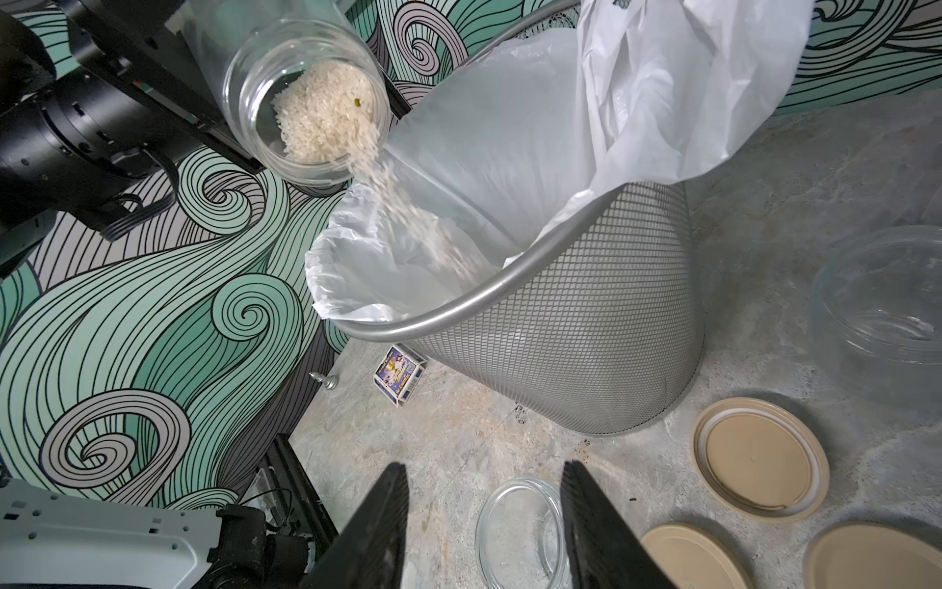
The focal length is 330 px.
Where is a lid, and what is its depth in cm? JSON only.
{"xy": [760, 461], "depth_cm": 26.2}
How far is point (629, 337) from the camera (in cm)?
20.1
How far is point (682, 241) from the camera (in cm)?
18.9
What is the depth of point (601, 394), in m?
0.244
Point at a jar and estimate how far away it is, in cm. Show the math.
Location: (256, 43)
Opposite edges: (222, 112), (363, 42)
Size in pixels = √((363 − 222)² + (112 − 42)²) = 157 px
Real size ≈ 8.1 cm
Depth = focal length × real size ÷ size in pixels = 330 × 8.1 ÷ 157 = 17.0 cm
